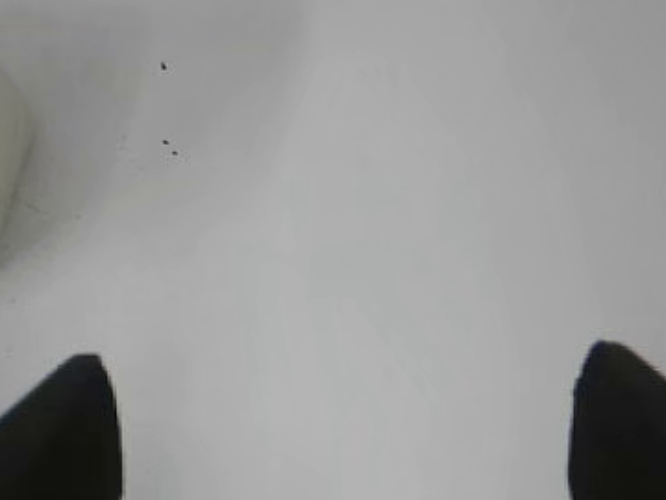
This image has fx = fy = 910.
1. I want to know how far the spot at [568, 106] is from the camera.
Approx. 46.6 cm.
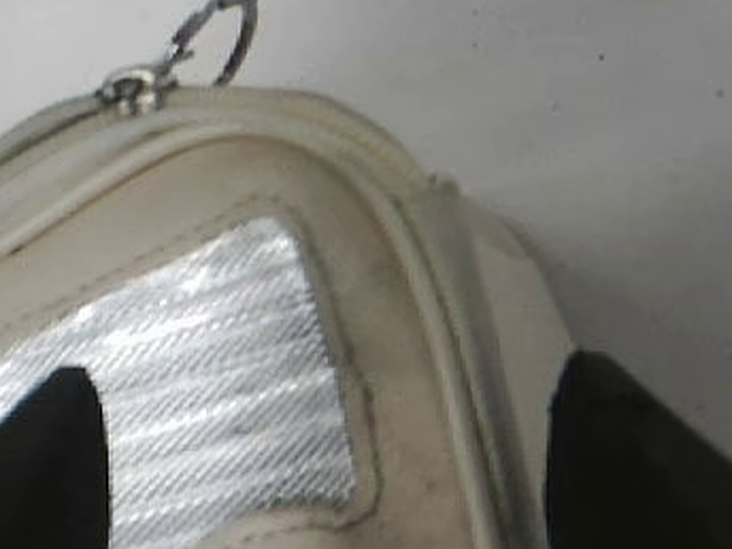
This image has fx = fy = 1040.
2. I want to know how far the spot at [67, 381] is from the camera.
Approx. 11.3 cm.
